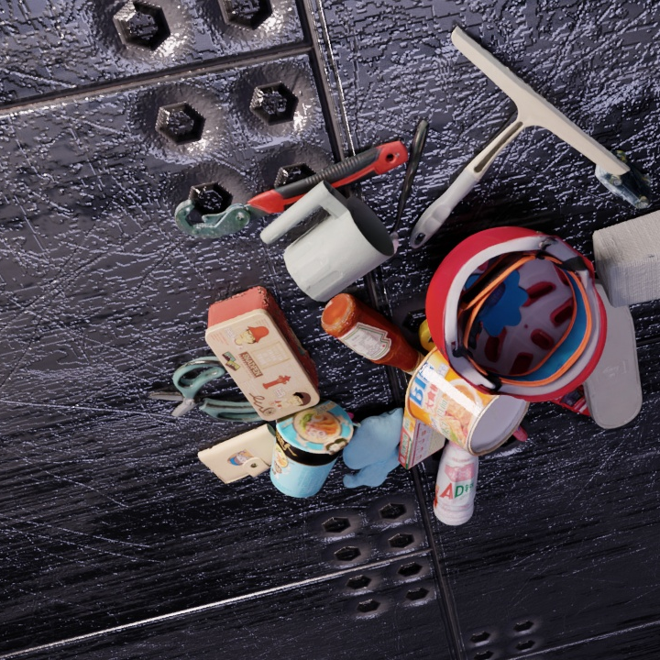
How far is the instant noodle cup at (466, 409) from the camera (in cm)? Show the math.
Edges: (412, 375), (512, 434)
True span across the view ≈ 15.8 cm
Apparent span = √((512 - 412)² + (434 - 375)²) = 116 px
Focal length ≈ 840 px
Depth = focal length · true span / apparent span = 840 · 15.8 / 116 = 114.4 cm
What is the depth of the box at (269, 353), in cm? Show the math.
Edges: (228, 297), (298, 412)
True span across the view ≈ 17.2 cm
Apparent span = √((298 - 228)² + (412 - 297)²) = 135 px
Depth = focal length · true span / apparent span = 840 · 17.2 / 135 = 107.0 cm
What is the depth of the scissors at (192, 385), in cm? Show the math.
Edges: (149, 394), (261, 419)
True span across the view ≈ 15.4 cm
Apparent span = √((261 - 149)² + (419 - 394)²) = 115 px
Depth = focal length · true span / apparent span = 840 · 15.4 / 115 = 112.5 cm
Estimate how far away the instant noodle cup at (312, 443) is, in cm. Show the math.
Edges: (312, 406), (312, 496)
True span across the view ≈ 12.7 cm
Apparent span = 496 - 406 = 90 px
Depth = focal length · true span / apparent span = 840 · 12.7 / 90 = 118.5 cm
